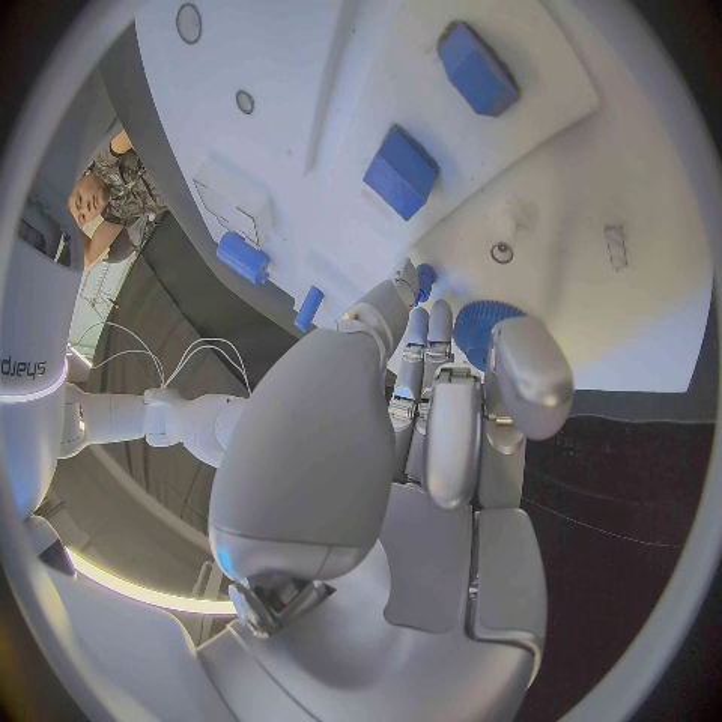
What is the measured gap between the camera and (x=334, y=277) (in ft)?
0.585

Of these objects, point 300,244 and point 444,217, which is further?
point 300,244

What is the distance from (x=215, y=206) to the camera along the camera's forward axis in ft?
0.438

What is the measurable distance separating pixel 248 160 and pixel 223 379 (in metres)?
1.317

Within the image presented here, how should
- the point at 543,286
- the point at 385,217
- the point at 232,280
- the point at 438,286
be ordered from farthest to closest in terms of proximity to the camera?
the point at 232,280
the point at 438,286
the point at 385,217
the point at 543,286

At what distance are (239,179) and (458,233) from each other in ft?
0.507

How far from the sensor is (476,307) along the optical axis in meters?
0.106

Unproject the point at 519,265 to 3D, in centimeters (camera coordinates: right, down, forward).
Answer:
(7.1, -3.5, 7.3)

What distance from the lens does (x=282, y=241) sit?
18.1cm

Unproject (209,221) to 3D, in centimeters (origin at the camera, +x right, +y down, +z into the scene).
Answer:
(-22.6, -16.6, 22.3)

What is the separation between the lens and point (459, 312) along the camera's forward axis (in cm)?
12.1

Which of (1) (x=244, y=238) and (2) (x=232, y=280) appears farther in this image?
(2) (x=232, y=280)

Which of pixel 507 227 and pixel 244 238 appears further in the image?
pixel 244 238

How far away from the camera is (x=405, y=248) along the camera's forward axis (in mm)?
108

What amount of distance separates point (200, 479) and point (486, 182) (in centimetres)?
147.0

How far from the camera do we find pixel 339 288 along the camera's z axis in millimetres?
189

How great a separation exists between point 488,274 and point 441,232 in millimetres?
29

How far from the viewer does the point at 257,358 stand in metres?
0.854

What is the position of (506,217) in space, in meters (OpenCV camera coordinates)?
(0.056, -0.046, 0.062)

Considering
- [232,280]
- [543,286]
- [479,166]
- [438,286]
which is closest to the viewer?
[479,166]

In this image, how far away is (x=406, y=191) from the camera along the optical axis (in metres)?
0.060

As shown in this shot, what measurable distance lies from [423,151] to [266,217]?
14.1 centimetres

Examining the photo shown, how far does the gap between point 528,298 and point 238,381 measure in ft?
4.541
